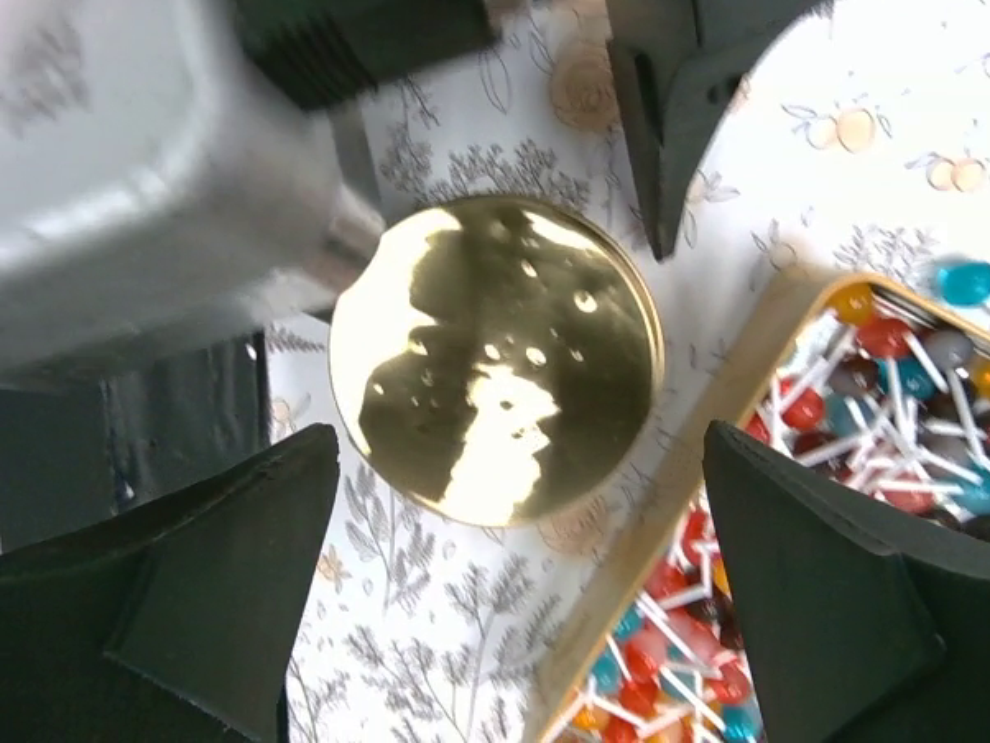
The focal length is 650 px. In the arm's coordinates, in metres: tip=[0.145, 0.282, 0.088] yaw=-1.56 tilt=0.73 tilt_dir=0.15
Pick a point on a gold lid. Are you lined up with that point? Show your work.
Gold lid: pixel (499, 349)
Spot straight below the gripper: (525, 430)
Gap right in the image ≈ -0.006 m
Gap up in the image ≈ 0.020 m
Image right, in the arm's axes = (cos(yaw), sin(yaw)) = (cos(-1.56), sin(-1.56)) = (0.011, -1.000)
Image up, in the arm's axes = (-sin(yaw), cos(yaw)) = (1.000, 0.011)
Move = gap right · image right + gap up · image up = -0.006 · (0.011, -1.000) + 0.020 · (1.000, 0.011) = (0.020, 0.006) m
Goal = tip + move = (0.145, 0.282) + (0.020, 0.006) = (0.165, 0.288) m
Length of the move = √(0.020² + 0.006²) = 0.021 m
Lined up (within 0.02 m)? 0.021 ≥ 0.02, so no
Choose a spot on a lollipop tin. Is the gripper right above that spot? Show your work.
Lollipop tin: pixel (852, 373)
Spot straight below the gripper: (525, 430)
Gap right in the image ≈ 0.094 m
Gap up in the image ≈ 0.007 m
Image right, in the arm's axes = (cos(yaw), sin(yaw)) = (cos(-1.56), sin(-1.56)) = (0.011, -1.000)
Image up, in the arm's axes = (-sin(yaw), cos(yaw)) = (1.000, 0.011)
Move = gap right · image right + gap up · image up = 0.094 · (0.011, -1.000) + 0.007 · (1.000, 0.011) = (0.008, -0.094) m
Goal = tip + move = (0.145, 0.282) + (0.008, -0.094) = (0.153, 0.188) m
Length of the move = √(0.008² + (-0.094)²) = 0.094 m
Lined up (within 0.02 m)? 0.094 ≥ 0.02, so no
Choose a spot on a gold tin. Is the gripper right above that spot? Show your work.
Gold tin: pixel (798, 295)
Spot straight below the gripper: (525, 430)
Gap right in the image ≈ 0.072 m
Gap up in the image ≈ 0.031 m
Image right, in the arm's axes = (cos(yaw), sin(yaw)) = (cos(-1.56), sin(-1.56)) = (0.011, -1.000)
Image up, in the arm's axes = (-sin(yaw), cos(yaw)) = (1.000, 0.011)
Move = gap right · image right + gap up · image up = 0.072 · (0.011, -1.000) + 0.031 · (1.000, 0.011) = (0.032, -0.072) m
Goal = tip + move = (0.145, 0.282) + (0.032, -0.072) = (0.177, 0.210) m
Length of the move = √(0.032² + (-0.072)²) = 0.079 m
Lined up (within 0.02 m)? 0.079 ≥ 0.02, so no
